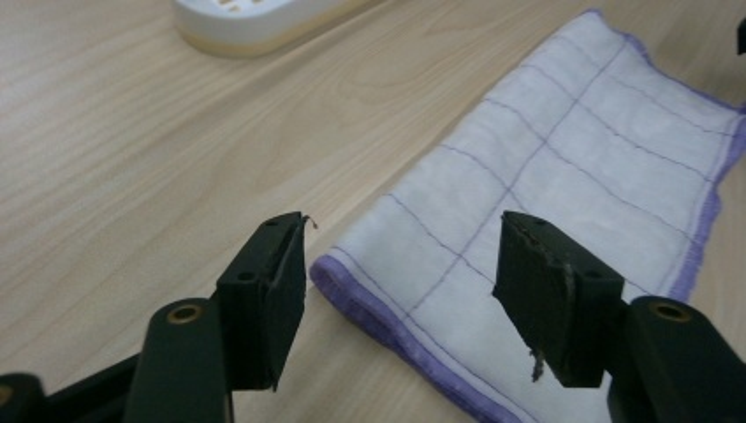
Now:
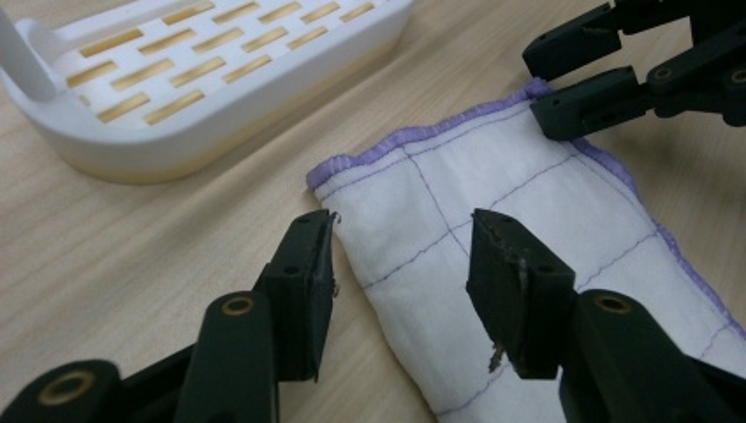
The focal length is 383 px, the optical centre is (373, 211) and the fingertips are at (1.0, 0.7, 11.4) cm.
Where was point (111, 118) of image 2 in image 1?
[227, 2]
